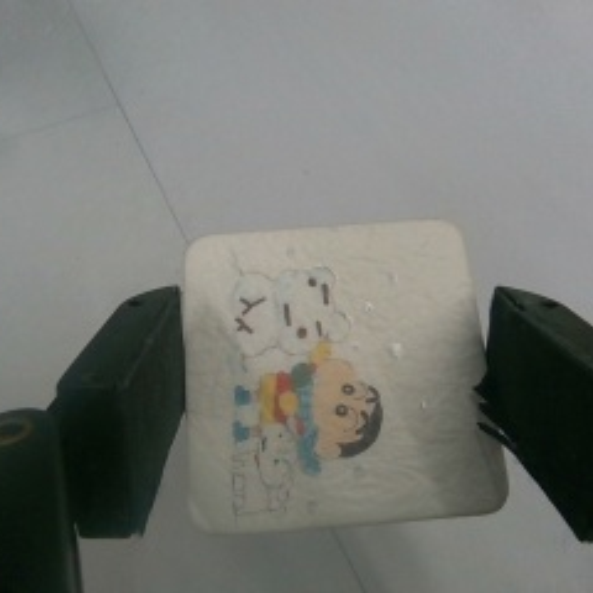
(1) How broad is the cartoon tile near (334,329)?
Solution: About 47 millimetres, judging by the image.
